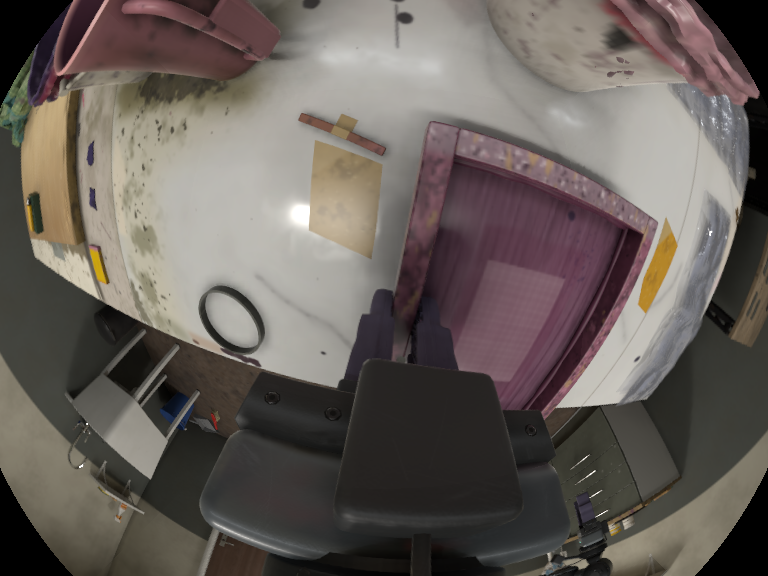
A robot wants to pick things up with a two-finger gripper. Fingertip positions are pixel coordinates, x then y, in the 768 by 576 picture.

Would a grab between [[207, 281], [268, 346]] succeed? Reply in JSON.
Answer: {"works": true}

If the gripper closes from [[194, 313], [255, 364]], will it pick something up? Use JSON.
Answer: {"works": false, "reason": "slips"}

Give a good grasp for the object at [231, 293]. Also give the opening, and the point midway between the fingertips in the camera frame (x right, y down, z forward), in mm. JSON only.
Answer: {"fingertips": [[201, 287], [263, 351]], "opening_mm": 90, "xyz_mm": [-149, 32, 218]}

